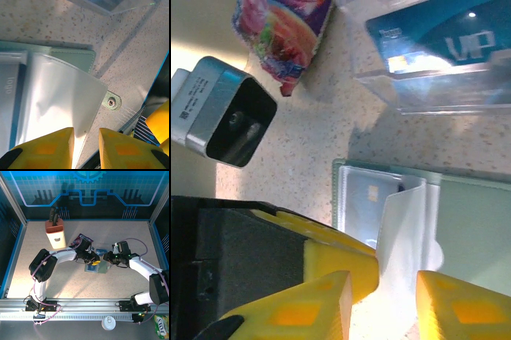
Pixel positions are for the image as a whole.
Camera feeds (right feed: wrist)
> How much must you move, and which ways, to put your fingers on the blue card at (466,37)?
4 centimeters to the right, 7 centimeters up and 7 centimeters forward from the fingertips.
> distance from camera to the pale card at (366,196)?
About 21 centimeters from the camera.
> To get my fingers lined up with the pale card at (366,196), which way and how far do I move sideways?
Best guess: 1 centimeter to the left.
